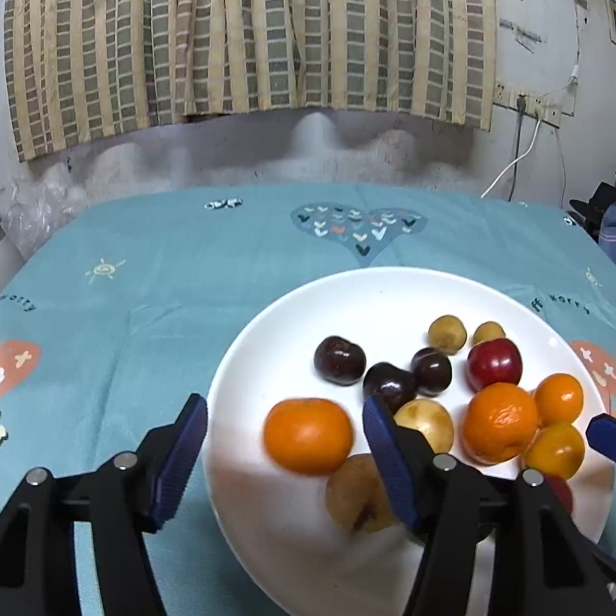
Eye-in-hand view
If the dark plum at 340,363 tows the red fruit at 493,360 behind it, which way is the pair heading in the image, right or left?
Left
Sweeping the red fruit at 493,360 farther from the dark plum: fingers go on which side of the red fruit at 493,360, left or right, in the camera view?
Left
